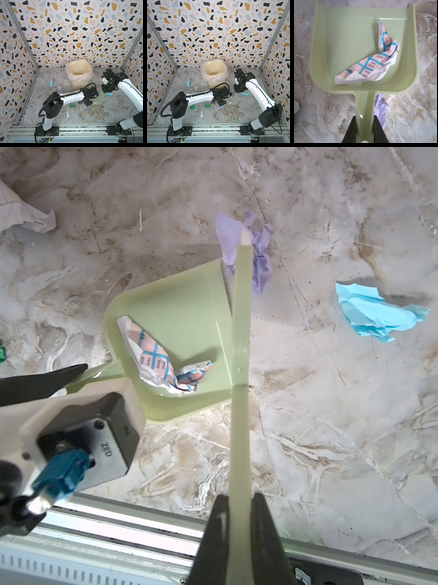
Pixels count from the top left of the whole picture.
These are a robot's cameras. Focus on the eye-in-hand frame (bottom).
What is the distance between the point at (254, 396) and the point at (184, 335), measured point to point, in m? A rough figure will do.
Around 0.10 m.
Is the point at (184, 335) or is the point at (281, 520) the farther one from the camera?
The point at (281, 520) lies farther out.
Checking: how far is the lilac scrap at pixel (260, 247) from my camera right now, in m? A rough figure will do.
0.25 m.
How far off is the point at (5, 217) from whoever took this picture, in m? A rough figure will do.
Close to 0.24 m.
